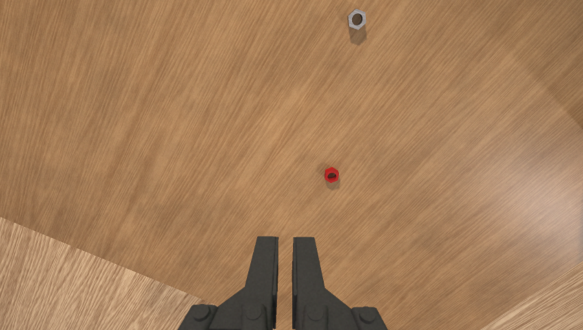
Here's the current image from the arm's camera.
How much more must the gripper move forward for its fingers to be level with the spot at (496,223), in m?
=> 0.163 metres
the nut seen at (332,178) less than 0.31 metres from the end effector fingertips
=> yes
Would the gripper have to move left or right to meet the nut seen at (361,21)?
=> right
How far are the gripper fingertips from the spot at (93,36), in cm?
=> 24.0 centimetres
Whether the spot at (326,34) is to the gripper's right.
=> yes
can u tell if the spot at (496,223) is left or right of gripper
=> right
